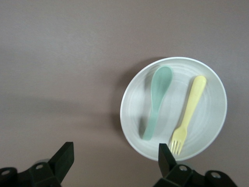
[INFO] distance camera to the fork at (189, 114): 29cm
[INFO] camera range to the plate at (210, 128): 30cm
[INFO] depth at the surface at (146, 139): 30cm
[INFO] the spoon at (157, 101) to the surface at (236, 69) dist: 17cm
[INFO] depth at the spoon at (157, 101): 28cm
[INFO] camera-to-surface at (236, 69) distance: 29cm
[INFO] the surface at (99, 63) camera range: 27cm
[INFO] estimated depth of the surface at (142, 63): 28cm
